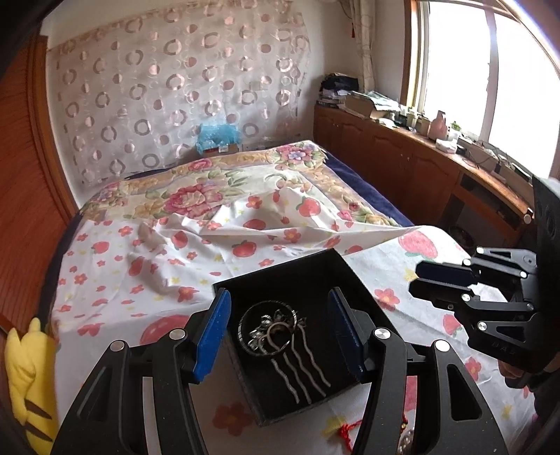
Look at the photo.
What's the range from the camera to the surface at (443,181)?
about 38.1 inches
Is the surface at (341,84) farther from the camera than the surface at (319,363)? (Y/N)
Y
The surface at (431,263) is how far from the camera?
about 5.9 inches
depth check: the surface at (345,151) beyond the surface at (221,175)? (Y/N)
Y
